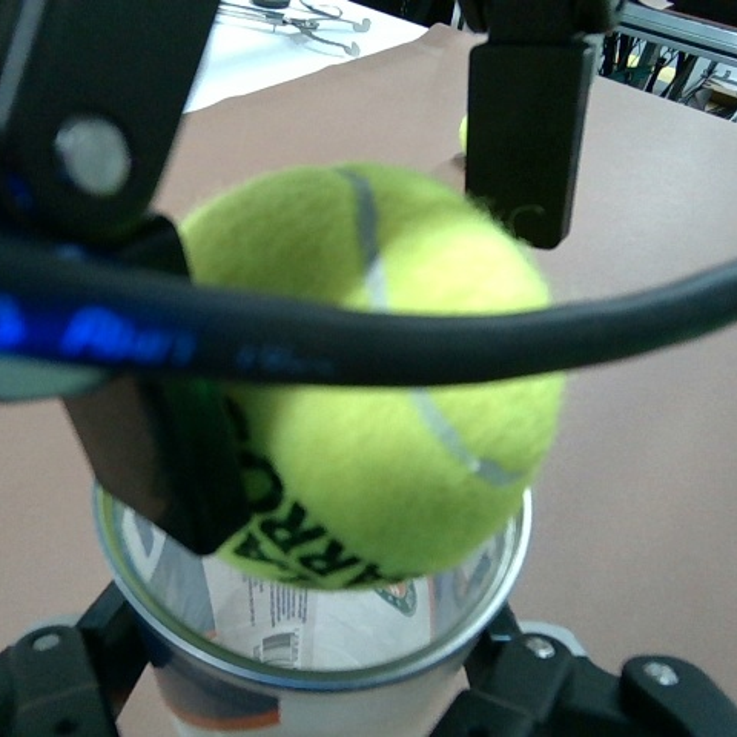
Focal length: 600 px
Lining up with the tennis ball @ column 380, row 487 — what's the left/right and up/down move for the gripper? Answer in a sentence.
Getting the TCP in line with the tennis ball @ column 380, row 487 takes 0.6 inches to the right and 2.0 inches up.

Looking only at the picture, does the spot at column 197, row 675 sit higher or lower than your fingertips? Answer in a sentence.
In the picture, the spot at column 197, row 675 appears lower than the fingertips.

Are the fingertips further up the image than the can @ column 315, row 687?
Yes.

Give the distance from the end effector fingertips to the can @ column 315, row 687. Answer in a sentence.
The straight-line distance between the gripper tips and the can @ column 315, row 687 is 2.7 inches.

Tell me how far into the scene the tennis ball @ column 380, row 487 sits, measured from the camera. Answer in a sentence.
The camera sees the tennis ball @ column 380, row 487 at a depth of 3.5 inches.

